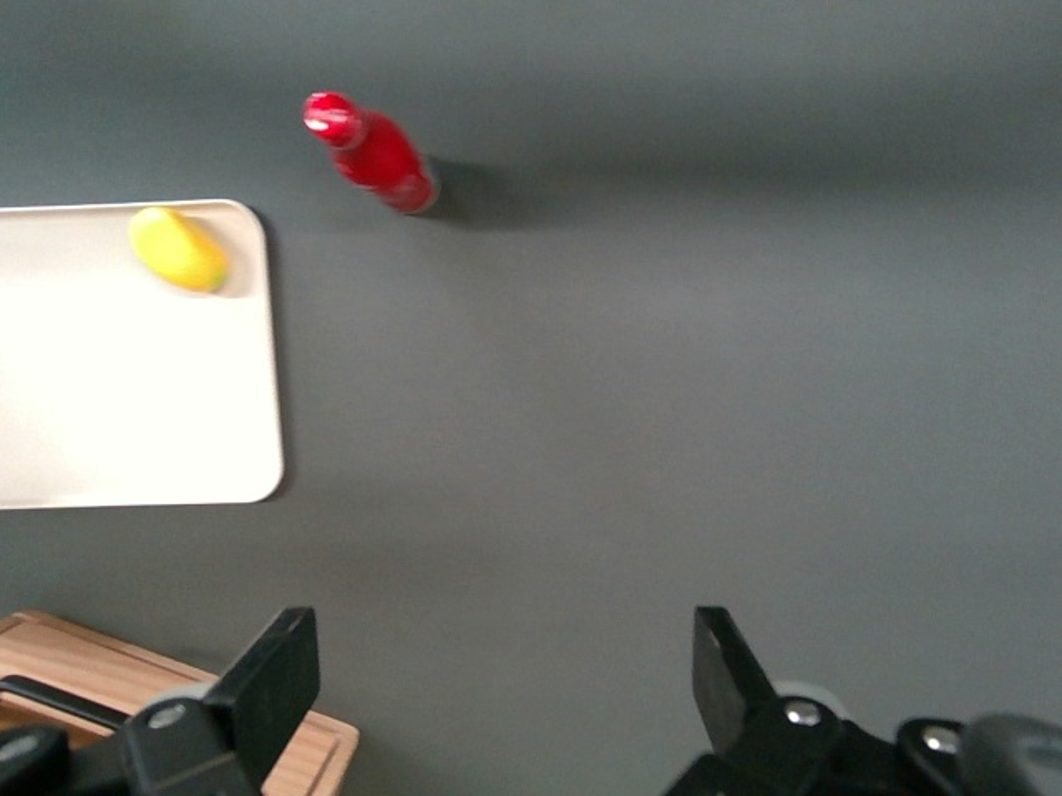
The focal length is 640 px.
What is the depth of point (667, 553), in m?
0.584
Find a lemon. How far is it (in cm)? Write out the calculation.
Position in the image: (175, 247)
Opposite edges: (157, 275), (197, 226)
Size in pixels = sqrt((197 - 157)^2 + (275 - 226)^2) = 63 px
Physical size: about 5.1 cm
Distance from the camera = focal length * physical size / size in pixels = 640 * 5.1 / 63 = 51.8 cm
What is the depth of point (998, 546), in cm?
58.0
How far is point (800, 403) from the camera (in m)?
0.566
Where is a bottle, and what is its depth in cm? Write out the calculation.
Position in the image: (370, 148)
Opposite edges: (348, 179), (392, 121)
Size in pixels = sqrt((392 - 348)^2 + (179 - 121)^2) = 73 px
Physical size: about 5.0 cm
Distance from the camera = focal length * physical size / size in pixels = 640 * 5.0 / 73 = 43.8 cm
